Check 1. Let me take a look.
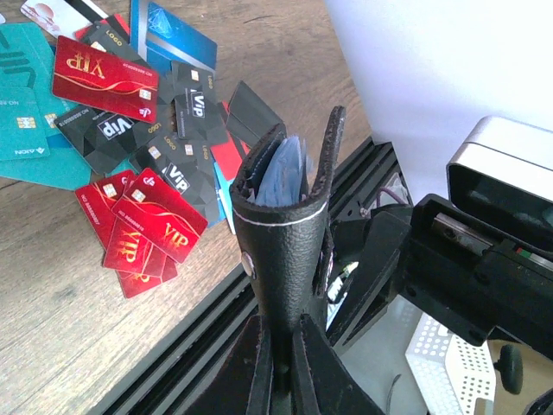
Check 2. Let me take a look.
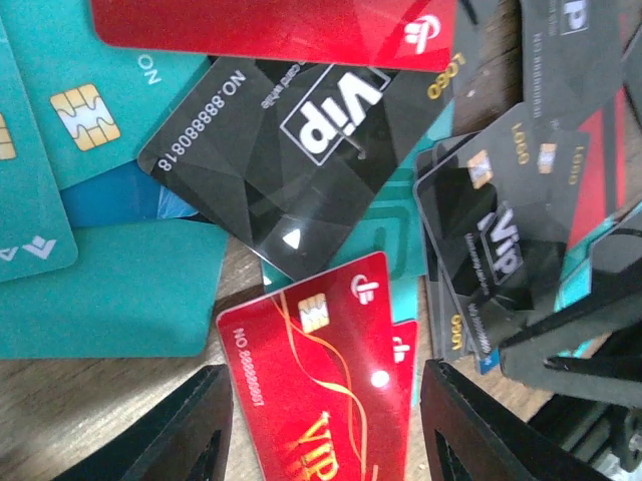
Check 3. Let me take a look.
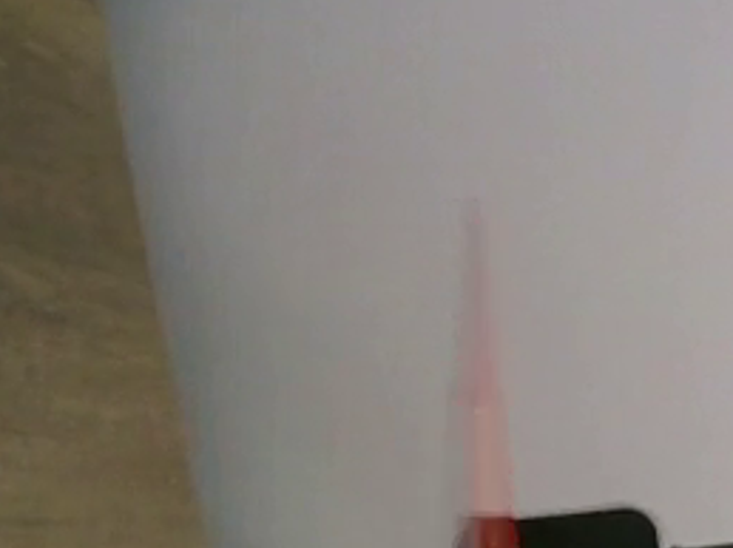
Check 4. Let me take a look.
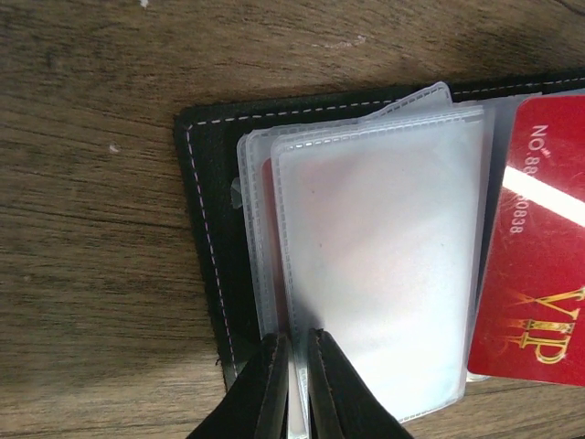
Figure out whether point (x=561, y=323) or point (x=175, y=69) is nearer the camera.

I'd say point (x=175, y=69).

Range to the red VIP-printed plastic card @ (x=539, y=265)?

Somewhere near 94 mm.

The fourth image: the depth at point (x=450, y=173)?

Estimated at 86 mm.

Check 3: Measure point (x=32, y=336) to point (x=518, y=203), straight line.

Best guess: 300 mm.

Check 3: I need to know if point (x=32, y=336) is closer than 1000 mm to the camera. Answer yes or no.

yes

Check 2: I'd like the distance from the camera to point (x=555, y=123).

I'd estimate 144 mm.

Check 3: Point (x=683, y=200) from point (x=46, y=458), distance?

Estimated: 393 mm.

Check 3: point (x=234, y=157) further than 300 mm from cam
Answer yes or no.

yes

